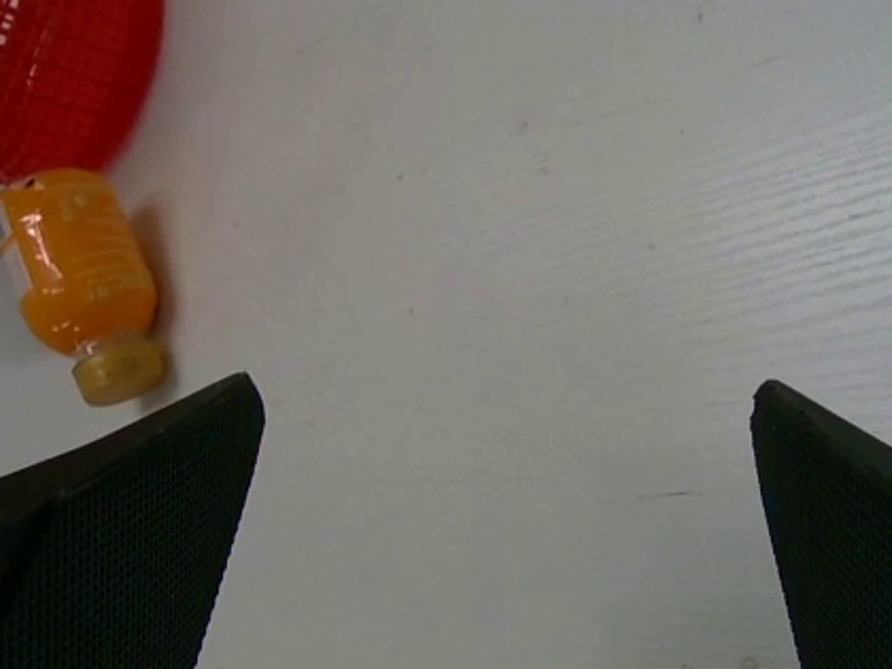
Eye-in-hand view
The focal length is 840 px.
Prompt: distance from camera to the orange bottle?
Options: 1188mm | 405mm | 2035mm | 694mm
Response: 405mm

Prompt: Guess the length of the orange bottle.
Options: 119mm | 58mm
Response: 119mm

